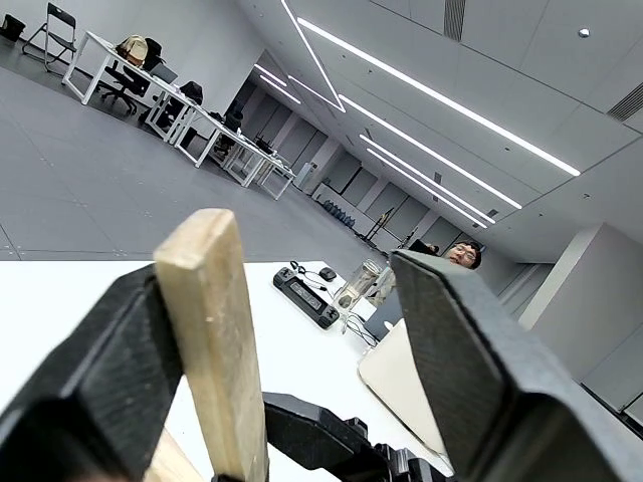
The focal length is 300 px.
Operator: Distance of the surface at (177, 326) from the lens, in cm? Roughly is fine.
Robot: 7 cm.
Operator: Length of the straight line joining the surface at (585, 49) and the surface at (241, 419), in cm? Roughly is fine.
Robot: 296 cm.
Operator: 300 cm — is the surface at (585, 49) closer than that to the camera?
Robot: Yes.
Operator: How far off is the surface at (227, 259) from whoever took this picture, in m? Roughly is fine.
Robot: 0.08 m.
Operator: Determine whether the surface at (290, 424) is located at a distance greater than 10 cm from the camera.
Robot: Yes.
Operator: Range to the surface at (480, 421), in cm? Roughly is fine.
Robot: 6 cm.
